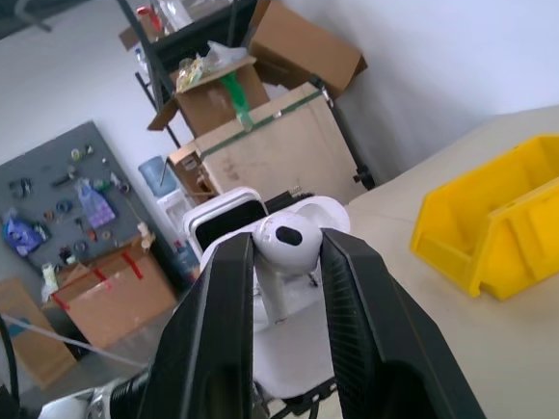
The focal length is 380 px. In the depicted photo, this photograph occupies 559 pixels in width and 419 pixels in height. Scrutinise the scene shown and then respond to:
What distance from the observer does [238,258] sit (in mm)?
79

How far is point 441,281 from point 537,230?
0.11 m

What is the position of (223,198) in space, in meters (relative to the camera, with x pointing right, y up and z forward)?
(-0.033, 0.006, 0.225)

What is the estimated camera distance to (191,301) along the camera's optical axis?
68mm

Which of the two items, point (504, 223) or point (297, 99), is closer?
point (504, 223)

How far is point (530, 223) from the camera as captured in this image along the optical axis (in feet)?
1.01

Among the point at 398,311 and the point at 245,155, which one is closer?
the point at 398,311

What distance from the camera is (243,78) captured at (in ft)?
3.67

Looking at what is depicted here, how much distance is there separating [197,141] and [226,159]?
0.09 metres

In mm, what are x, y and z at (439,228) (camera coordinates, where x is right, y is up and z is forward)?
(177, -21, 425)

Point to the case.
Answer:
(296, 332)

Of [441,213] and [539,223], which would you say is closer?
[539,223]

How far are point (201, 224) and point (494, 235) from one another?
9.41 inches

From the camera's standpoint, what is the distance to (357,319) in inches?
2.59

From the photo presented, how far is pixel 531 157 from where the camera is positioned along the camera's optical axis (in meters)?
0.43

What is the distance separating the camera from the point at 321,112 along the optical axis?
3.805 feet

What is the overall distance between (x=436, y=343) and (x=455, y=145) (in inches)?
33.91

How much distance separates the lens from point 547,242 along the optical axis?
0.32 m
